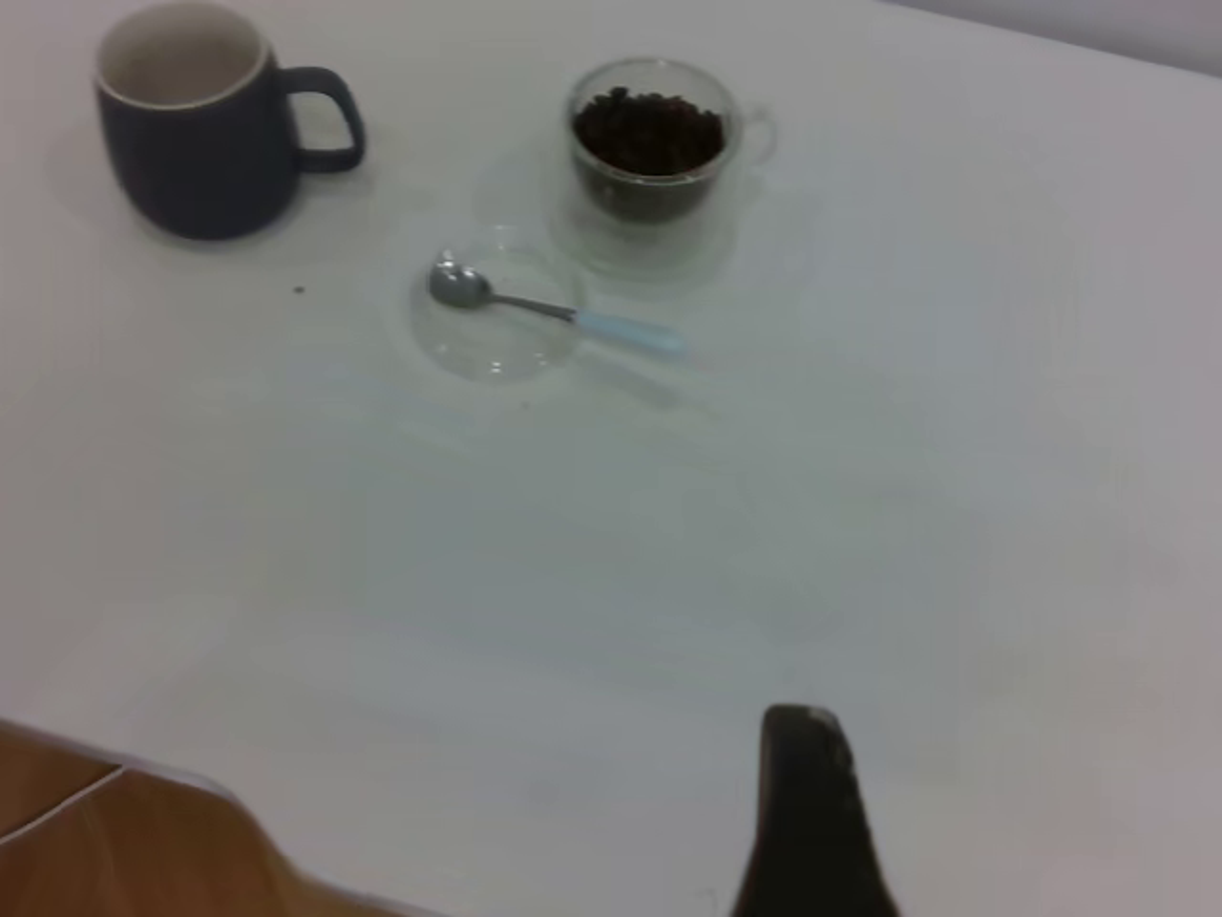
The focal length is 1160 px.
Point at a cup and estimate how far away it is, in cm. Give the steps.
Pixel: (210, 161)
Edge pixels: (117, 173), (278, 67)
Size in the image = sqrt((278 - 117)^2 + (173 - 67)^2) = 193 px
True size ≈ 9.5 cm
Depth = focal length * true size / size in the image = 1160 * 9.5 / 193 = 57.1 cm
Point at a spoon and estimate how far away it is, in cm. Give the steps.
Pixel: (455, 285)
Edge pixels: (431, 275), (679, 356)
Size in the image = sqrt((679 - 431)^2 + (356 - 275)^2) = 261 px
True size ≈ 13.1 cm
Depth = focal length * true size / size in the image = 1160 * 13.1 / 261 = 58.2 cm
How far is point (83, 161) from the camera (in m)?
0.608
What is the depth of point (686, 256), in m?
0.603
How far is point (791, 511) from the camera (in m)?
0.528
